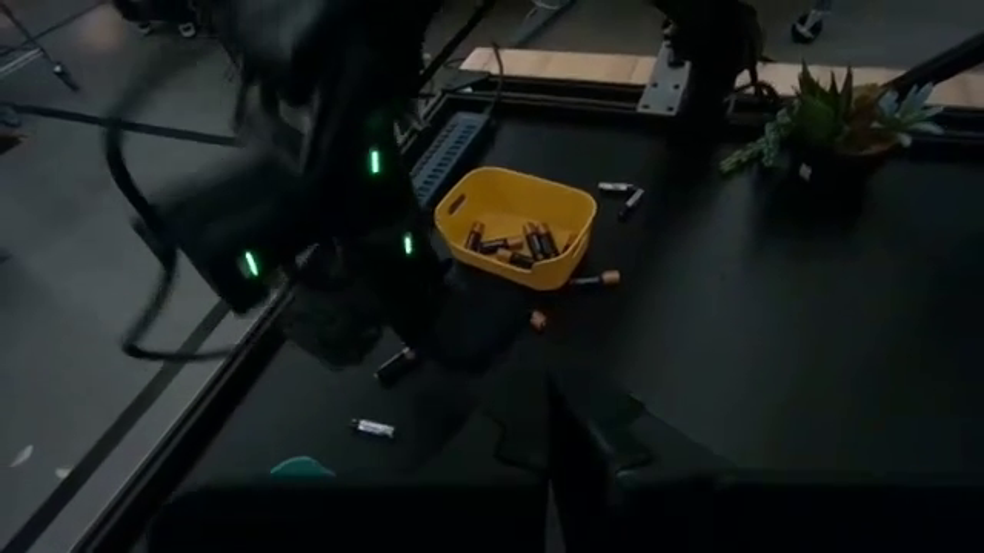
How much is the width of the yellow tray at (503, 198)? 6.4 inches
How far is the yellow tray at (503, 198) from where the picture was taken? 22.4 inches
